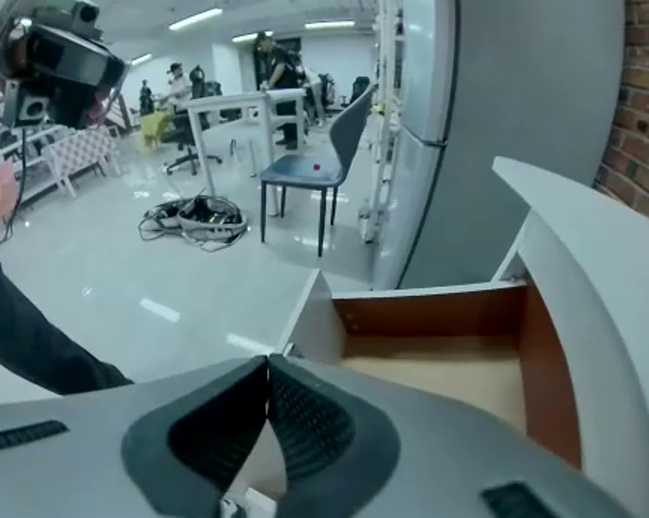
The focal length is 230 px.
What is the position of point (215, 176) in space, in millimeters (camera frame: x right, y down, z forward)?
(-1042, -813, 1958)

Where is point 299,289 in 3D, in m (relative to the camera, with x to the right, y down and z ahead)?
(-0.109, 0.136, 1.025)

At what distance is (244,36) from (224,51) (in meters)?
0.505

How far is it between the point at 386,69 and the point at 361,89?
361.1cm

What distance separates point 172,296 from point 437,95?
119.7 centimetres

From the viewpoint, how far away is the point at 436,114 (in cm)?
45.4

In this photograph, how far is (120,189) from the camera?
170.9cm

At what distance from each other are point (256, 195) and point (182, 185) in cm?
81.8

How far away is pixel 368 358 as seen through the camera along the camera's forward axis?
36.9 centimetres

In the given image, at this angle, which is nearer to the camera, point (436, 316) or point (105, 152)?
point (436, 316)

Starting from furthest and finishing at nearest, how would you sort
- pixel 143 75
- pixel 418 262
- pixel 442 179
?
pixel 143 75, pixel 418 262, pixel 442 179

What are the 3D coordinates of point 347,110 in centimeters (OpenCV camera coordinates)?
(10.0, -50.4, 70.4)

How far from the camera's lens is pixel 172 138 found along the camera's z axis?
176.2 cm

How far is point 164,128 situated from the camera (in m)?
2.554

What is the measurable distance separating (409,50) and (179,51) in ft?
16.547

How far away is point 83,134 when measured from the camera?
54.84 inches

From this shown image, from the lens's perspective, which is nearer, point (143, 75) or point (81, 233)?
point (81, 233)

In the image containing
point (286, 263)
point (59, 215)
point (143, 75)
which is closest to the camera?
point (286, 263)

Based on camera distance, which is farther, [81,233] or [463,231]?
[81,233]

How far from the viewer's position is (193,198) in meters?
1.284

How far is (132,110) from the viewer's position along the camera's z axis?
10.265 ft

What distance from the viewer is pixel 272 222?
1393 millimetres

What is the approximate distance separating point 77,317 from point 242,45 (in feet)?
17.427
